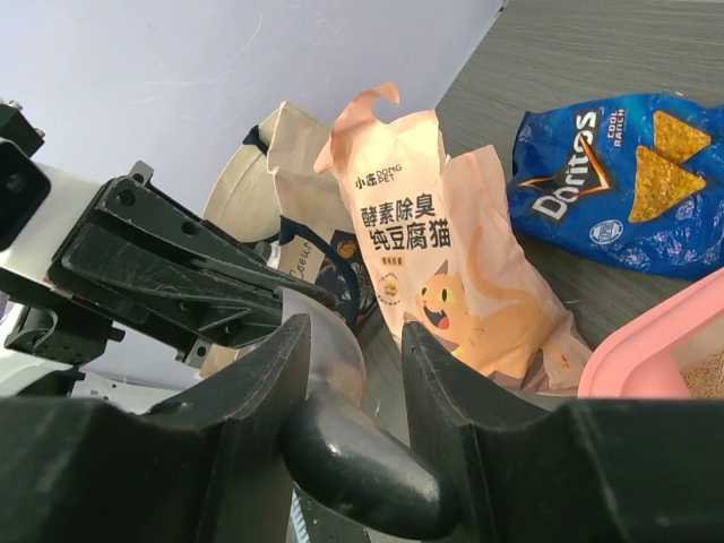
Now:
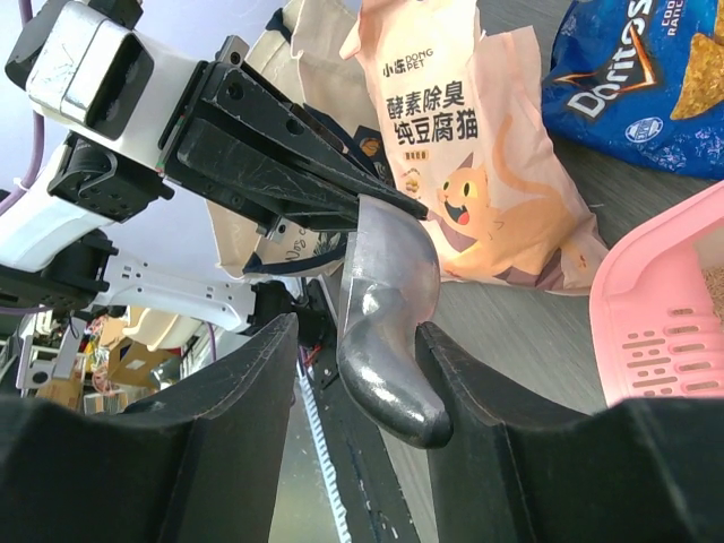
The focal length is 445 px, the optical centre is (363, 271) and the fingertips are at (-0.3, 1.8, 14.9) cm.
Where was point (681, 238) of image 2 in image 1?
[657, 349]
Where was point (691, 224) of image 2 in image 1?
[665, 335]
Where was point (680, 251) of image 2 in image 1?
[658, 360]
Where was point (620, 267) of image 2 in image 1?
[604, 374]
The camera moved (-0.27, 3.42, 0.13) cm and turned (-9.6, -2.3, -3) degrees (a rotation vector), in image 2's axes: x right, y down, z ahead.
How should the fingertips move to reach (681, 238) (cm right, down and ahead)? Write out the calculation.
Same point in image 1: (657, 349)
Lens distortion: small
With the camera's turn undone = (657, 349) rotated by (9.6, 2.3, 3) degrees = (675, 291)
Shift in y = 291 − 238 = 53 px
Pixels from centre = 291 − 271 = 20 px
Depth = (focal length × move down − pixels from centre × move ahead) / shift = (445 × 3.42 − 20 × 0.13) / 53 = (1521.9 − 2.6) / 53 = 1519.3 / 53 = 28.7 cm
Right of the camera ≈ 20.8 cm
Down from the camera ≈ -2.2 cm
Offset = (right, down, depth) − fingertips = (20.8, -2.2, 28.7) − (-0.3, 1.8, 14.9) = (21.1, -4.0, 13.8) cm
Between the fingers? no
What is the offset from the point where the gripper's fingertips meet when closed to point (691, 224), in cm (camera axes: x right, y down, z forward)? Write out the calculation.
Same point in image 1: (665, 335)
Lens distortion: small
With the camera's turn undone = (665, 335) rotated by (9.6, 2.3, 3) degrees = (686, 277)
Shift in y = 277 − 224 = 53 px
Pixels from centre = 277 − 271 = 6 px
Depth = (focal length × move down − pixels from centre × move ahead) / shift = (445 × 3.42 − 6 × 0.13) / 53 = (1521.9 − 0.78) / 53 = 1521.12 / 53 = 28.7 cm
Right of the camera ≈ 21.5 cm
Down from the camera ≈ -3.0 cm
Offset = (right, down, depth) − fingertips = (21.5, -3.0, 28.7) − (-0.3, 1.8, 14.9) = (21.8, -4.8, 13.8) cm
Between the fingers? no
